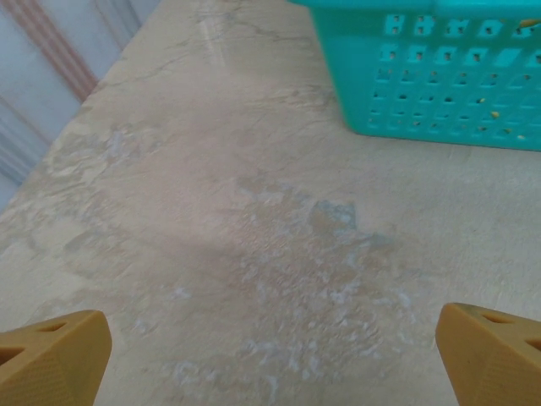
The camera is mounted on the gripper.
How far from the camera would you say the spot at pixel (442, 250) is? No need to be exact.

0.16 meters

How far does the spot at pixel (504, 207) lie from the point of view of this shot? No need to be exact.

0.17 meters

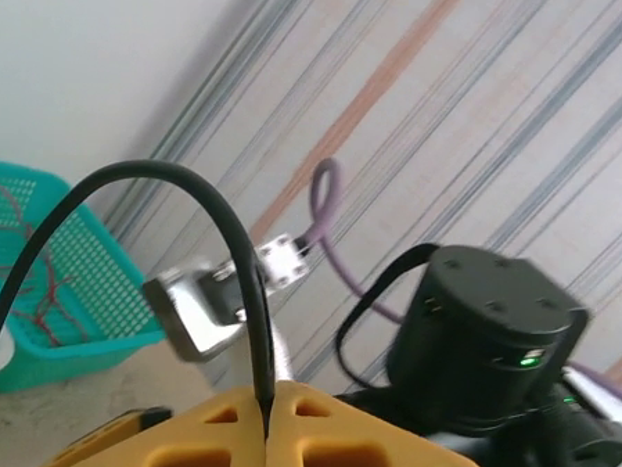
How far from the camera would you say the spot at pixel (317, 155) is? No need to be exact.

0.91 meters

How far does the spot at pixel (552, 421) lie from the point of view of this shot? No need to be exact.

0.27 meters

